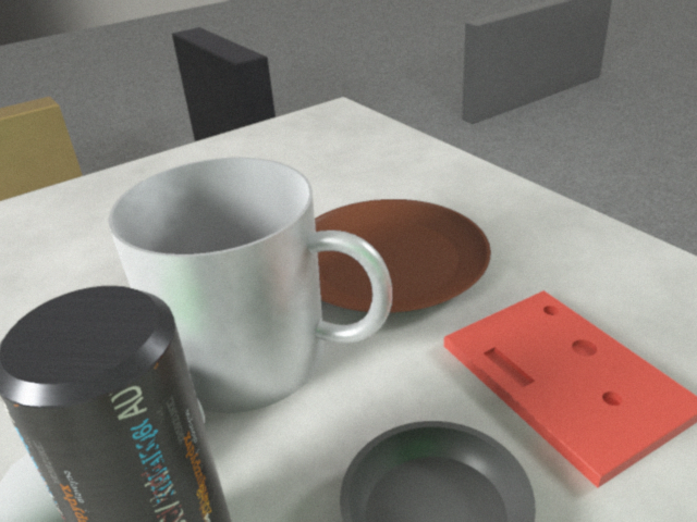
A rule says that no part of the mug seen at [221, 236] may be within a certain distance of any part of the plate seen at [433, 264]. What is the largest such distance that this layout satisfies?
0.007 m.

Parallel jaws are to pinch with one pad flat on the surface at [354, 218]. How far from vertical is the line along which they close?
20°.

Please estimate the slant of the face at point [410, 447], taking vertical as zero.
33°.

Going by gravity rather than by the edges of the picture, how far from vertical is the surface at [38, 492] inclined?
55°.

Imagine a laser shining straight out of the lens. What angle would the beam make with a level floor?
34°.

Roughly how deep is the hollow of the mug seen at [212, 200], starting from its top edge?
0.100 m.

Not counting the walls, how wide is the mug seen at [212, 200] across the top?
0.097 m.

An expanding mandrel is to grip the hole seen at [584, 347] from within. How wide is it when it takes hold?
0.014 m.

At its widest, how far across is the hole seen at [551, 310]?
0.009 m.

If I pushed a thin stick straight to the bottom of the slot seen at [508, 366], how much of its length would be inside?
0.003 m.

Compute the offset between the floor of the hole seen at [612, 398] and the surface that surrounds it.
0.005 m.

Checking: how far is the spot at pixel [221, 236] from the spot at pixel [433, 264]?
0.144 m.

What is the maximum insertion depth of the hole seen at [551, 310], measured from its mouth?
0.006 m.

